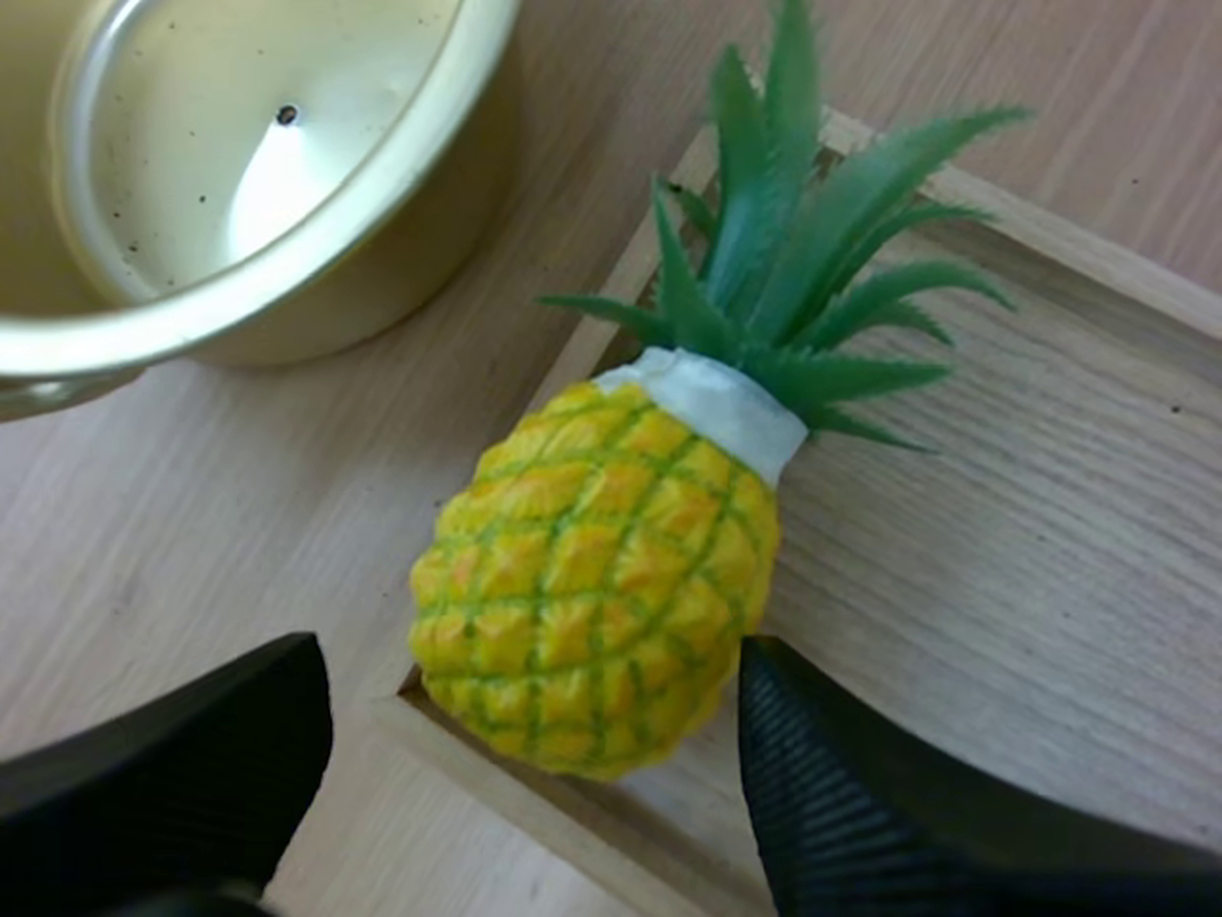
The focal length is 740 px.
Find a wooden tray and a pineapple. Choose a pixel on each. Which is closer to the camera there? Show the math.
Wooden tray: at (1012, 591), depth ~ 15.4 cm
Pineapple: at (592, 581), depth ~ 10.8 cm
Depths: 10.8 < 15.4
Answer: pineapple
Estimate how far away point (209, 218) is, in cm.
19.5
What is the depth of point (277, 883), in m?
0.18
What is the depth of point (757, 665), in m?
0.11
